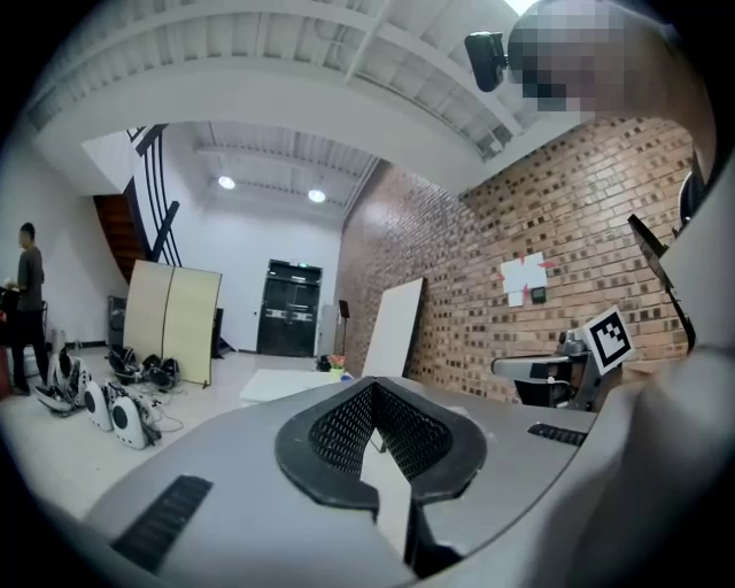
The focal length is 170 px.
(1) How far is the spot at pixel 349,345 from me, looking through this camera? [feet] Number only.
Solution: 12.8
(2) From this vantage point, how far off is the spot at pixel 394,201? [feet] Number only.
Solution: 9.3
(3) Is the camera more than 23 feet away from the spot at pixel 348,268? (Y/N)
Solution: N
(4) Which is nearer to the camera, would you say: the spot at pixel 314,191 or the spot at pixel 459,169?
Solution: spot at pixel 459,169
(5) Tell me the distance between the spot at pixel 348,268 and the spot at pixel 459,169. [feet] Number only.
Solution: 13.2
(6) In this picture, how far from the camera is the spot at pixel 245,249? [feet] Number only.
Solution: 17.0
(7) Report the depth value at the spot at pixel 214,264. [feet] Number only.
Solution: 15.2
